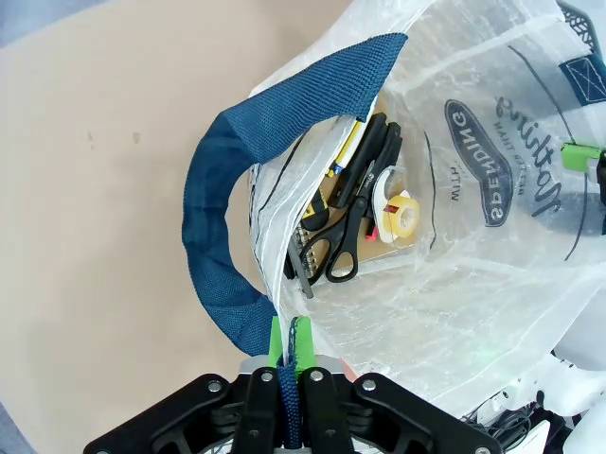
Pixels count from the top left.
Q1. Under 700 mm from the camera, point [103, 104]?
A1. yes

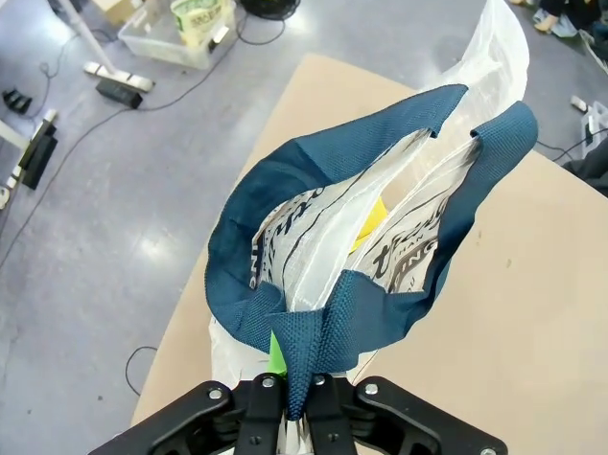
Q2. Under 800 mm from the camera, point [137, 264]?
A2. no

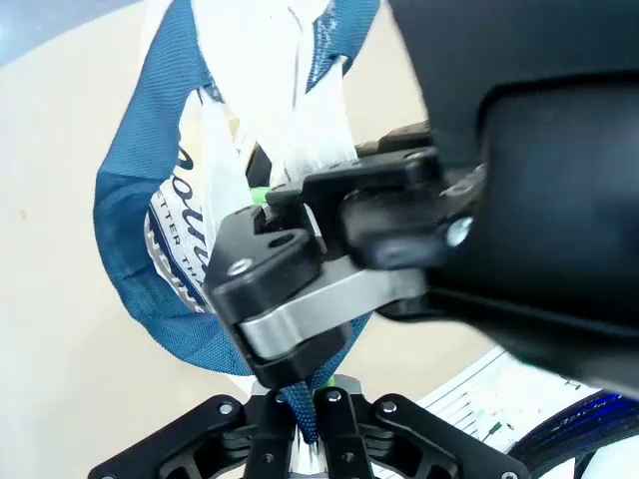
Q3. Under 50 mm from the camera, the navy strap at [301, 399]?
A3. no

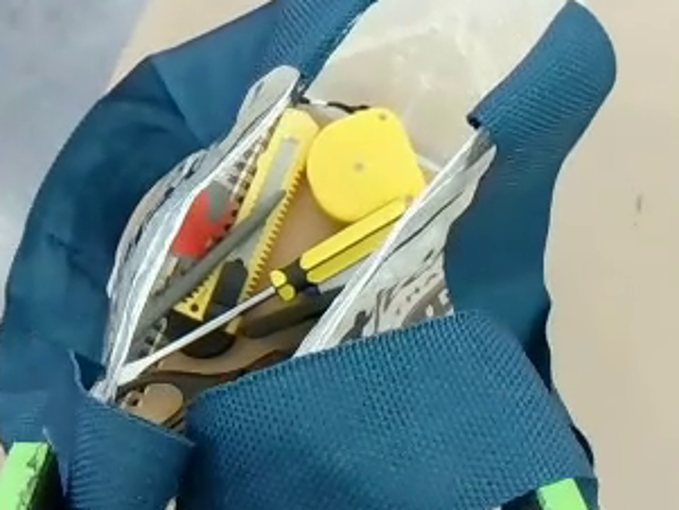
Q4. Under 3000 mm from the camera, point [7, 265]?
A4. yes

